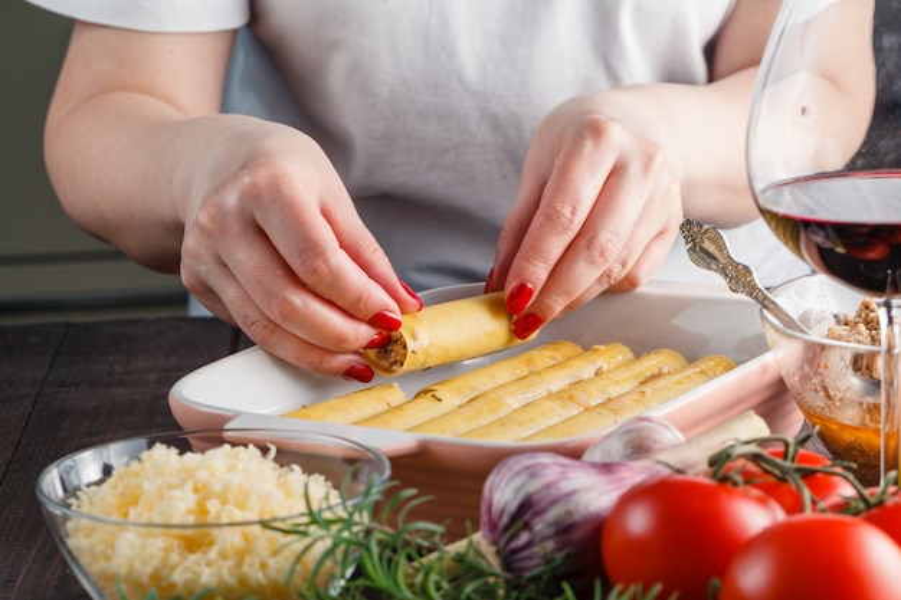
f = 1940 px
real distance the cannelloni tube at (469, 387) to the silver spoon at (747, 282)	0.18 meters
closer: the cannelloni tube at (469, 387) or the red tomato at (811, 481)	The red tomato
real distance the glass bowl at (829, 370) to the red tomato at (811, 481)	0.16 meters
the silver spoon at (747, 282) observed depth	1.16 meters
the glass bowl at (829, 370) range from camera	0.99 meters
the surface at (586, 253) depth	1.18 meters
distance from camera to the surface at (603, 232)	1.19 meters
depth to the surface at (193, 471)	0.88 meters
